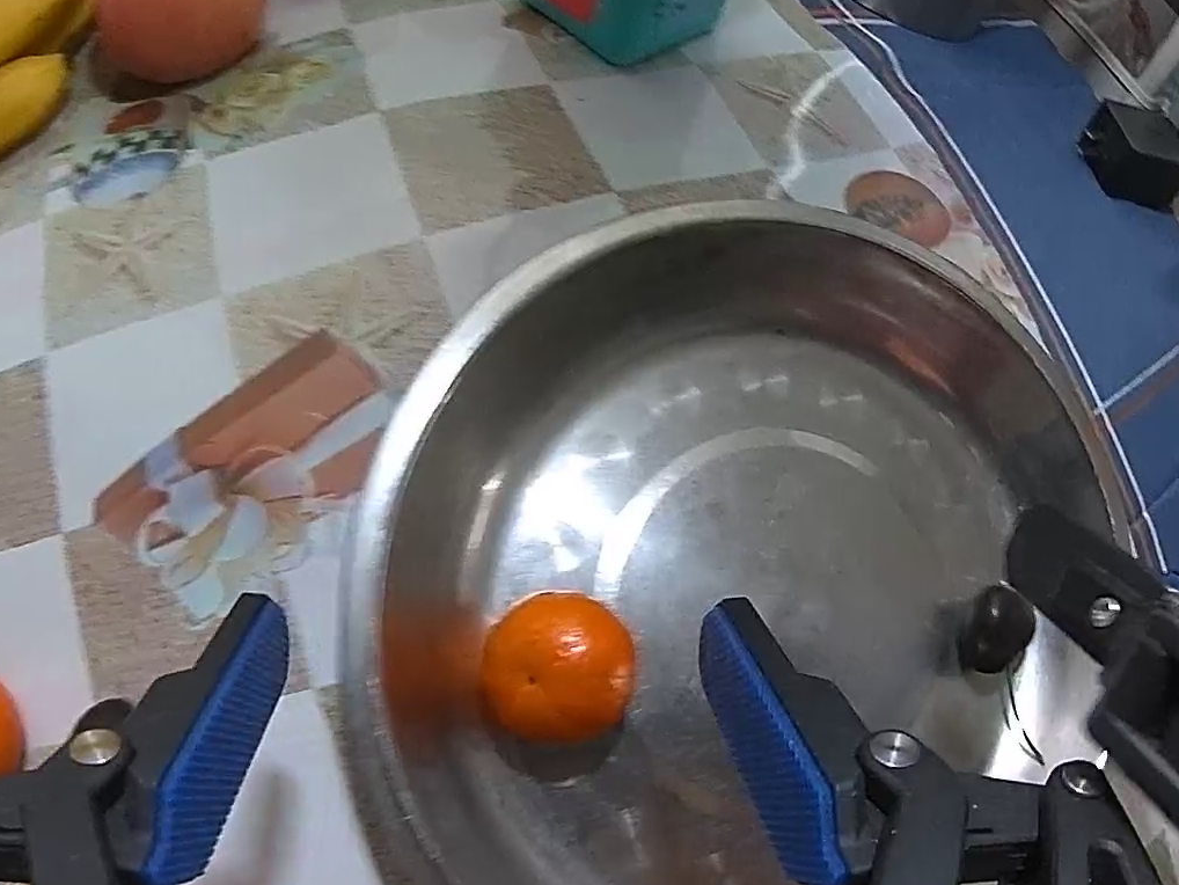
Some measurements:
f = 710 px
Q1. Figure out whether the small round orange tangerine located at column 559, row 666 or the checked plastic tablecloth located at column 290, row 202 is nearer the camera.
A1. The small round orange tangerine

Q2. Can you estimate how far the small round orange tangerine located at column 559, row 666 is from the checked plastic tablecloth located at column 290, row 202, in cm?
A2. 17 cm

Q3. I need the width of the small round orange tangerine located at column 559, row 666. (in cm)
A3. 4 cm

